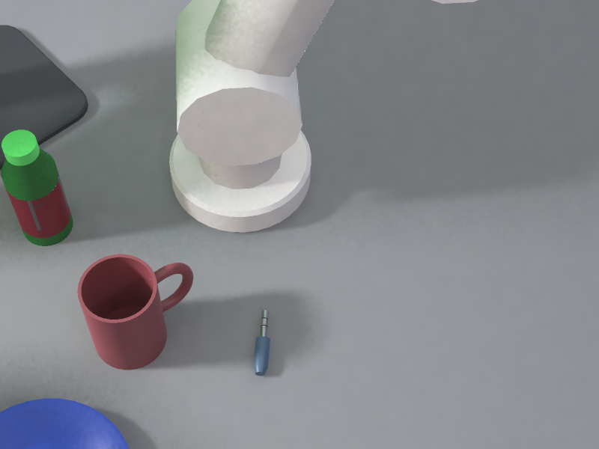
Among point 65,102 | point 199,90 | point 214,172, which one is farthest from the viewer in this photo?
point 65,102

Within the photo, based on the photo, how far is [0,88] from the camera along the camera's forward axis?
1.043 metres

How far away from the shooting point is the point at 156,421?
0.852m

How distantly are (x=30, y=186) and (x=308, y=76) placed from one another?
1.139ft

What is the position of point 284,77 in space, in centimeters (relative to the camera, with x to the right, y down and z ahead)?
(-1.2, -12.5, 83.0)

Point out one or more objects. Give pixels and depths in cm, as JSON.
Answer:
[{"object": "mug", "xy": [123, 298], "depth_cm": 89.6}, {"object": "plug", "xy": [262, 347], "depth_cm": 87.9}]

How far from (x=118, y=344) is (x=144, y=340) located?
0.072 feet

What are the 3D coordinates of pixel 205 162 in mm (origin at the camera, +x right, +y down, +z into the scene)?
(-90, -59, 937)

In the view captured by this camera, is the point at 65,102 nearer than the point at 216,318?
No

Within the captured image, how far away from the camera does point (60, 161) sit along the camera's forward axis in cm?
100.4

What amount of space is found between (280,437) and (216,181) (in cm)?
25.5

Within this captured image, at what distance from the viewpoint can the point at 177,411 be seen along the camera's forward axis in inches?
33.76

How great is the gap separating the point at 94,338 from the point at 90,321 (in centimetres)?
3.7

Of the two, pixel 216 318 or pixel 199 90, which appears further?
pixel 216 318

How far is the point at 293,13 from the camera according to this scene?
29.82 inches

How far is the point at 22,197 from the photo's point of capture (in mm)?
879

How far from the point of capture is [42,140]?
1.011 m

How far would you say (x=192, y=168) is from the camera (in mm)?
959
